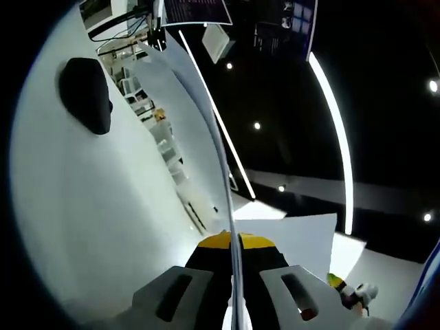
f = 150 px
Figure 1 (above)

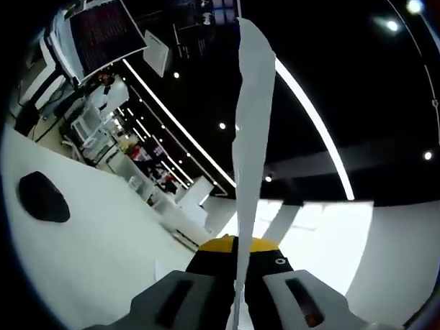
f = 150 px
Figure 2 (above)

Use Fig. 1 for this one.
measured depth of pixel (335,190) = 2.11 metres
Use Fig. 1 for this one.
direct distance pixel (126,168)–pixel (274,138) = 2.98 metres
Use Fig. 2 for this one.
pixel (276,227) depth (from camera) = 3.11 metres
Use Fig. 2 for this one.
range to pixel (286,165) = 2.87 metres
